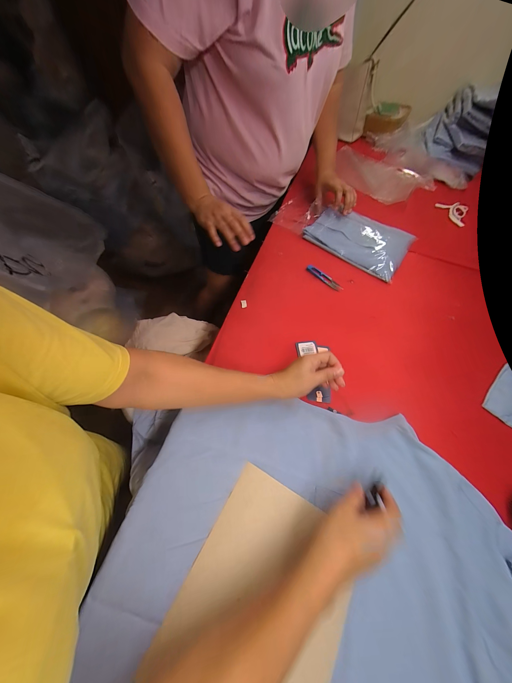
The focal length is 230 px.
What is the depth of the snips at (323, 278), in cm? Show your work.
Edges: (306, 266), (341, 290)
Physical size ~ 10.5 cm
Size in the image = sqrt((341 - 306)**2 + (290 - 266)**2) = 42 px
Depth = focal length * physical size / size in the image = 230 * 10.5 / 42 = 57.5 cm
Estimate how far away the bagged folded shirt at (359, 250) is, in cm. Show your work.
Edges: (317, 217), (402, 261)
Physical size ~ 26.9 cm
Size in the image = sqrt((402 - 317)**2 + (261 - 217)**2) = 96 px
Depth = focal length * physical size / size in the image = 230 * 26.9 / 96 = 64.4 cm
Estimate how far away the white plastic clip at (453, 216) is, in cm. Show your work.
Edges: (435, 204), (464, 217)
Physical size ~ 11.0 cm
Size in the image = sqrt((464 - 435)**2 + (217 - 204)**2) = 32 px
Depth = focal length * physical size / size in the image = 230 * 11.0 / 32 = 79.1 cm
